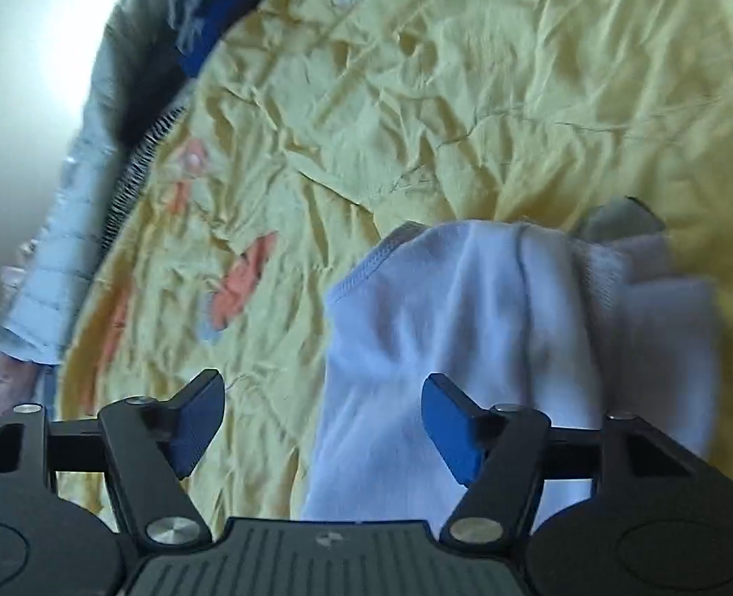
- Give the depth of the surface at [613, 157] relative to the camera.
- Around 18.1 centimetres
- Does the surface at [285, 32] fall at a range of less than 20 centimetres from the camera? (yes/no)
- No
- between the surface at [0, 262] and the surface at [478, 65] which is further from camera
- The surface at [0, 262]
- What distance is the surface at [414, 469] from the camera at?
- Around 18.6 centimetres
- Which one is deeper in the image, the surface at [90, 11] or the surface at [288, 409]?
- The surface at [90, 11]
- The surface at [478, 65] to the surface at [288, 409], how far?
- Around 21.2 centimetres
